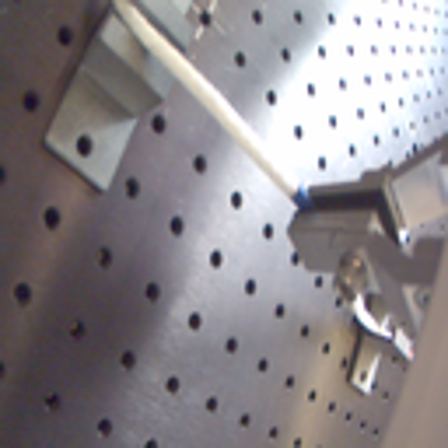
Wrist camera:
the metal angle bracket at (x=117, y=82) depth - 0.130 m.
